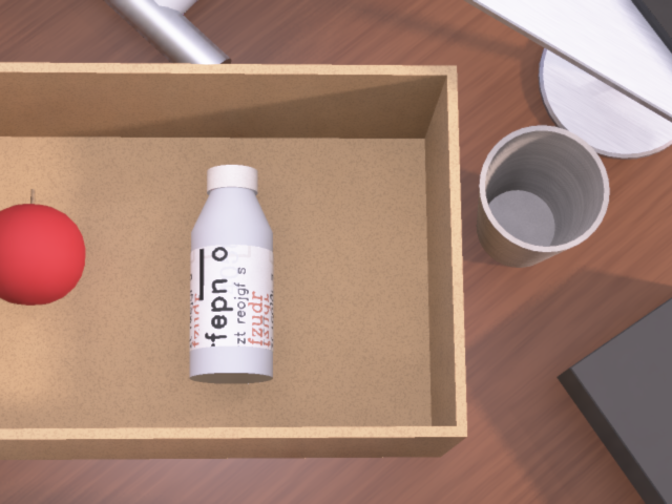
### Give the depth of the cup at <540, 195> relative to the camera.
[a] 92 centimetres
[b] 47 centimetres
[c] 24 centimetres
[a]

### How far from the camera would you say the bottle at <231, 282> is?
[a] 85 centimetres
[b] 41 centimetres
[a]

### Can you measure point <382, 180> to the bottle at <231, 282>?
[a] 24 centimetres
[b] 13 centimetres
[b]

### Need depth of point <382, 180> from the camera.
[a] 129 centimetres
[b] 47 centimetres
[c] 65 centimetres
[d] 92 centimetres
[d]

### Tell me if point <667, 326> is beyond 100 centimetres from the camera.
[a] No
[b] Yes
[a]

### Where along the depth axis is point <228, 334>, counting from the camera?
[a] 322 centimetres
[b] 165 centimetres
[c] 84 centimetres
[c]

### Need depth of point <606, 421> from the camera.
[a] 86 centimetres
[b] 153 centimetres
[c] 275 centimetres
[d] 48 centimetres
[a]

